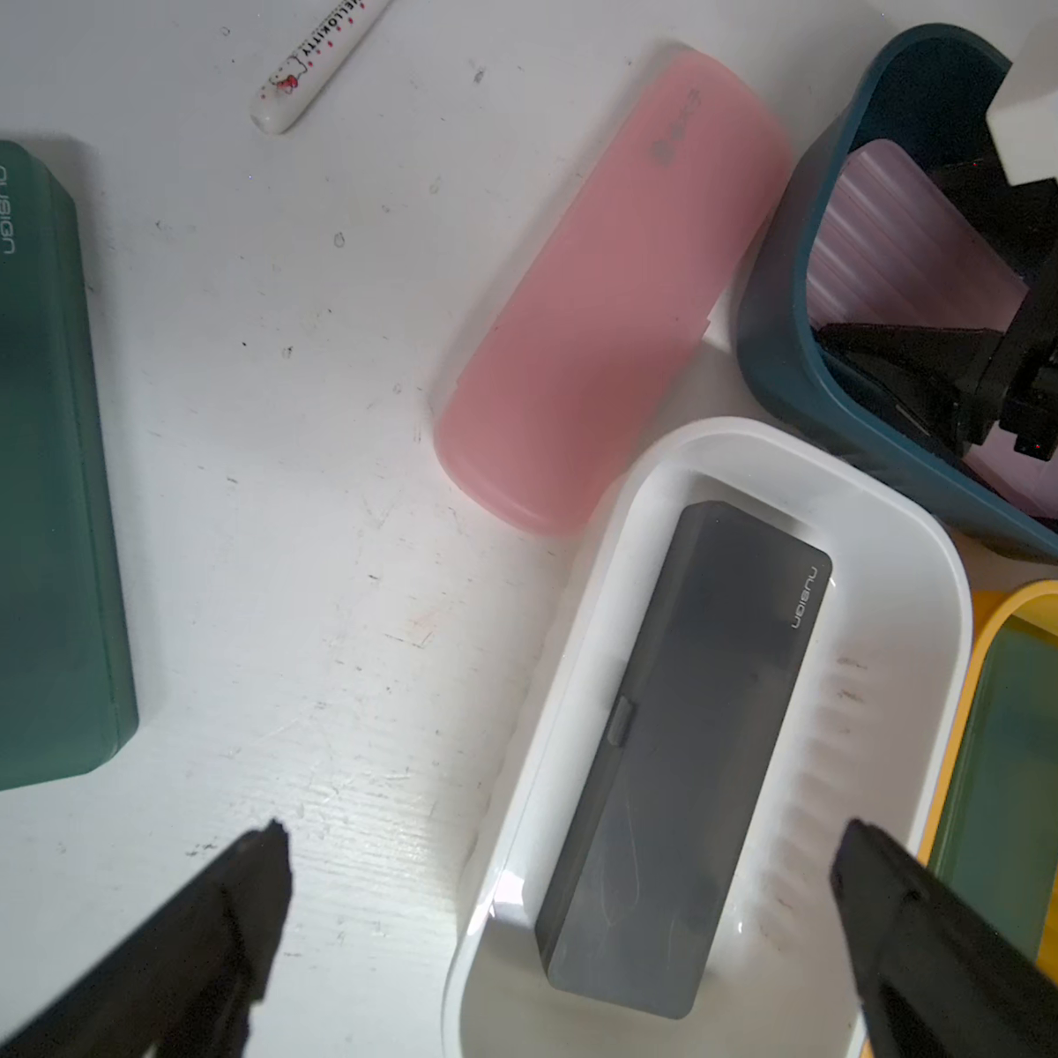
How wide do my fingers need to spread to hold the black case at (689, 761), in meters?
0.073
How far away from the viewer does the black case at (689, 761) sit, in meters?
0.250
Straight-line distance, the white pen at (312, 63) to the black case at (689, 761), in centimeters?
30.2
